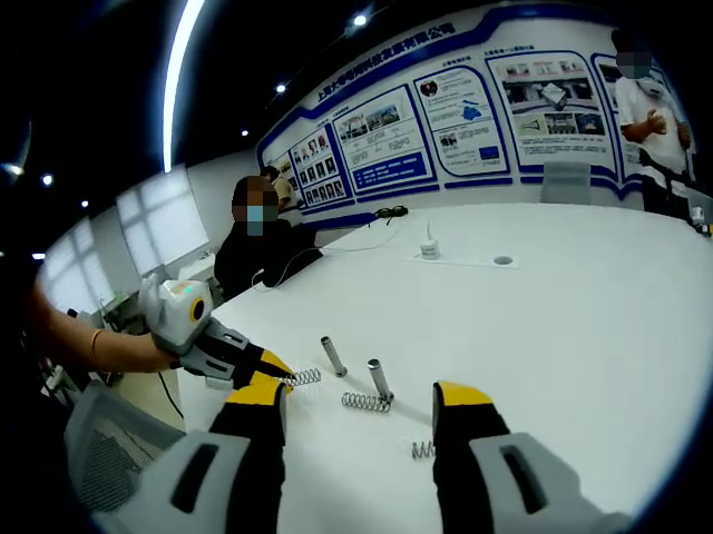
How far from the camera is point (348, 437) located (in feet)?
0.63

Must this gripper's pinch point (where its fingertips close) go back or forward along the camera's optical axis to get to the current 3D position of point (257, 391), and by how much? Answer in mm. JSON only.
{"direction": "back", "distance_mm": 37}

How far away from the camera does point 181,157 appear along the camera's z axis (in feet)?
10.34

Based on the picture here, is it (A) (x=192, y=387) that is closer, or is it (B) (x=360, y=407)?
(B) (x=360, y=407)

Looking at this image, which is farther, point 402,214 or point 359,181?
point 359,181

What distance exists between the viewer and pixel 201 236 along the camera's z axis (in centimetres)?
368.7

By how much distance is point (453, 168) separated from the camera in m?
1.95

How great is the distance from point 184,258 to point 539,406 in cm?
481.6

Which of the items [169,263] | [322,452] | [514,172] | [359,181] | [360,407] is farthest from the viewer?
[169,263]

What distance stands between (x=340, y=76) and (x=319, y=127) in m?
0.83

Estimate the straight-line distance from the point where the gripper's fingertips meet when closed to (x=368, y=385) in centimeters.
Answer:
14.3

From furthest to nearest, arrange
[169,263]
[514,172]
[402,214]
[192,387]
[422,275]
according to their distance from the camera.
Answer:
[169,263]
[514,172]
[402,214]
[422,275]
[192,387]

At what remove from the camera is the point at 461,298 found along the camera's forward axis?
353 mm

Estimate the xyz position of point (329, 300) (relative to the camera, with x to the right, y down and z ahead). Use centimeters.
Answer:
(-6.6, 5.4, 48.6)

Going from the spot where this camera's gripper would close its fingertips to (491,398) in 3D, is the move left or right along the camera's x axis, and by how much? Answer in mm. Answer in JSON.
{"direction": "right", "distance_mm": 125}

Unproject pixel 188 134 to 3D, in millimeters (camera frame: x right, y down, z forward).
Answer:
(-3021, -2486, 2715)

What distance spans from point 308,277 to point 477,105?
2032 mm

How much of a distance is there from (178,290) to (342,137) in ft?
9.83

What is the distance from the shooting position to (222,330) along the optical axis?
0.824 feet

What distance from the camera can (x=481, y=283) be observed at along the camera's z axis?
0.37 m

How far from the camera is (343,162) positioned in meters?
2.83

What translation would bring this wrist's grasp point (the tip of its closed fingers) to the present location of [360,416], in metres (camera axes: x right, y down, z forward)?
(-0.004, 0.087, 0.088)

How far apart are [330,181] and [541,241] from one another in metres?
3.15

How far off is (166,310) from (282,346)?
230 mm

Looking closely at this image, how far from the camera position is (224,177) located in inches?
153.15

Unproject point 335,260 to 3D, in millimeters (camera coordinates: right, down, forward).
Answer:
(-77, -44, 730)
